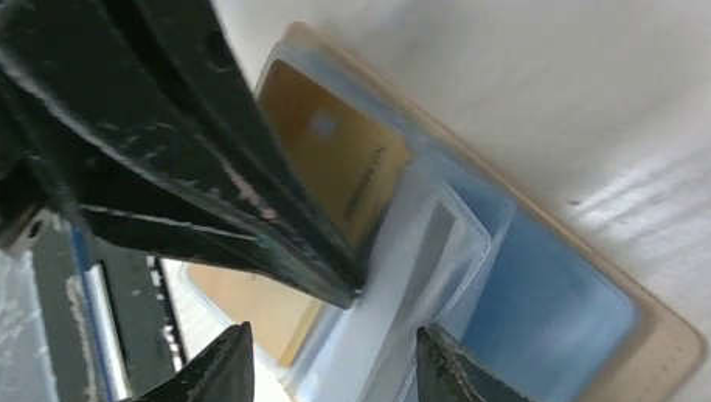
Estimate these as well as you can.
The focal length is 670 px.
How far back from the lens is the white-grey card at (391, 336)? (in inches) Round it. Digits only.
7

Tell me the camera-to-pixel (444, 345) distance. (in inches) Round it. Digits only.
5

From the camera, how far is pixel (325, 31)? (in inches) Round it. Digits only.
9

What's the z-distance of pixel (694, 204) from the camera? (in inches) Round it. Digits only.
6

